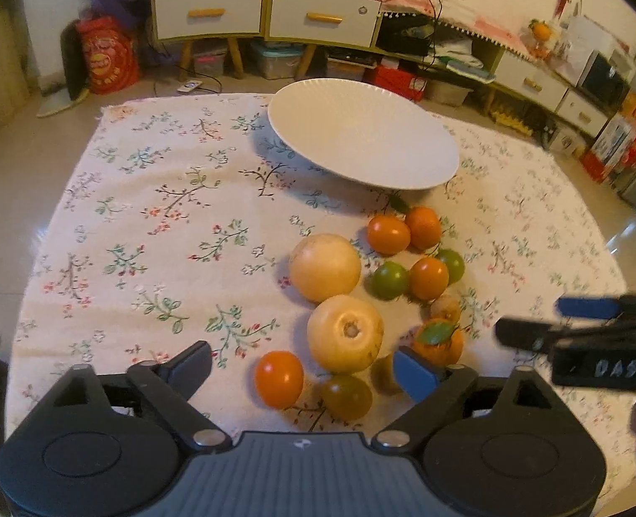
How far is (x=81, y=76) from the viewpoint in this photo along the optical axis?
0.810 meters

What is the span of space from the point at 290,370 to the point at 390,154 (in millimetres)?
262

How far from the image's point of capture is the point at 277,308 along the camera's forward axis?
21.9cm

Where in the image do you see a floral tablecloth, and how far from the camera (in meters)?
(165, 207), 0.248 meters

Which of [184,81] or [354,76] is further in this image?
[354,76]

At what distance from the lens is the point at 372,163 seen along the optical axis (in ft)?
1.048

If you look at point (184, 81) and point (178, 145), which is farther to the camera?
point (184, 81)

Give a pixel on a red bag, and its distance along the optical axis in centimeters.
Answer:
(106, 56), 78.1 centimeters

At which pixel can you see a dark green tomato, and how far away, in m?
[347, 396], 0.173 m

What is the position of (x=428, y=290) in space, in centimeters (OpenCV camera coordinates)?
(8.6, 2.4, 23.1)

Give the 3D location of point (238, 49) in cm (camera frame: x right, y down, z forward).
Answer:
(-27.6, -77.2, 92.9)

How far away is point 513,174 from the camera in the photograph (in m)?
0.384

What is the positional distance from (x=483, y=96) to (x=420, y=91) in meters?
0.398

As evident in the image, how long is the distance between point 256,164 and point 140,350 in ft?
0.633

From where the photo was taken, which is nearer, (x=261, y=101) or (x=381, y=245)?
(x=381, y=245)

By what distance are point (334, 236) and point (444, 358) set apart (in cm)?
11.4

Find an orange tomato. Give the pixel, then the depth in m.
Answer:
(278, 379), 0.169 m

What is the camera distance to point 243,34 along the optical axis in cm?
84.3

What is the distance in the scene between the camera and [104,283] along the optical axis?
201 millimetres

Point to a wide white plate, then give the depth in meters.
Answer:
[362,130], 0.352 meters

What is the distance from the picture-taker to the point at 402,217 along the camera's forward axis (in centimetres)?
29.4

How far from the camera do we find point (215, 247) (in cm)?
23.7
